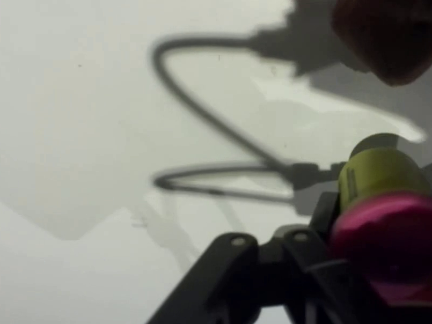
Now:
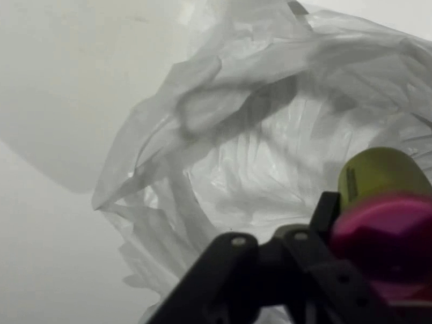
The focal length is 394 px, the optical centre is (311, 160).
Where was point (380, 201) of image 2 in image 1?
moved
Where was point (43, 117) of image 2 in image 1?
hidden
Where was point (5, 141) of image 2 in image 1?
hidden
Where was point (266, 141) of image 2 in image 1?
out of view
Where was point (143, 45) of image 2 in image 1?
hidden
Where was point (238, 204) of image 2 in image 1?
out of view
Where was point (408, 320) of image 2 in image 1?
on the gripper
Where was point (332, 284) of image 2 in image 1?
on the gripper
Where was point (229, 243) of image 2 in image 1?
on the gripper
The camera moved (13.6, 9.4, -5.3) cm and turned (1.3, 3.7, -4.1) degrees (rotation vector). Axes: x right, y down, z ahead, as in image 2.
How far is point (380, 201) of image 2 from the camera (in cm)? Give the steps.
Match in image 1: it moved, so can't triangulate
Depth ≈ 13.2 cm
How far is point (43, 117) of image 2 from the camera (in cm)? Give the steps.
Match in image 1: hidden, so can't triangulate
Depth ≈ 30.3 cm
